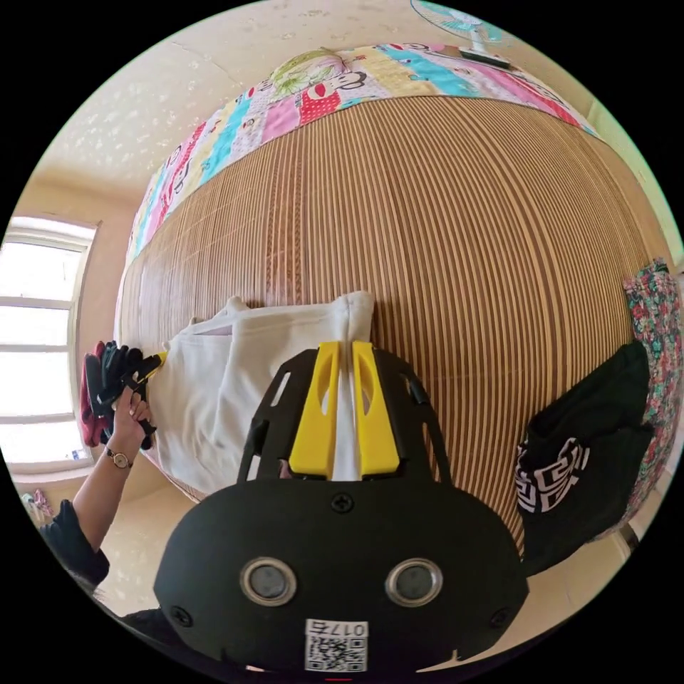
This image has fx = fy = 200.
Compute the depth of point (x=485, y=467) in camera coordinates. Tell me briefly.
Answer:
From the lens, point (x=485, y=467) is about 13.2cm away.
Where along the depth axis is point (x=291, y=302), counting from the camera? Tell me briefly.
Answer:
In camera coordinates, point (x=291, y=302) has a depth of 20.1cm.
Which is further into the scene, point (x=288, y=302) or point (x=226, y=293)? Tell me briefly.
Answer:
Depth comparison of point (x=288, y=302) and point (x=226, y=293): the farther is point (x=226, y=293).
